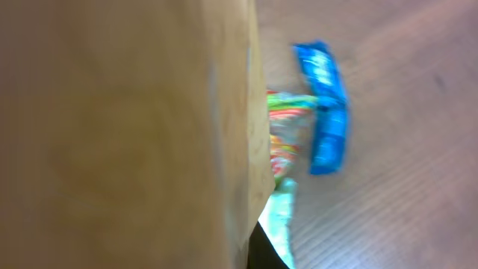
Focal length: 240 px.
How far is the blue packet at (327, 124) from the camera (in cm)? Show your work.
Actual size ≈ 18.9 cm
Edge pixels: (316, 41), (334, 171)
Apparent size = √((334 - 316)² + (171 - 41)²) = 131 px
Depth = focal length × actual size / apparent size = 240 × 18.9 / 131 = 34.6 cm
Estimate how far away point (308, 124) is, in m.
0.346
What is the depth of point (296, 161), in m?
0.344
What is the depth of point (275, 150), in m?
0.345
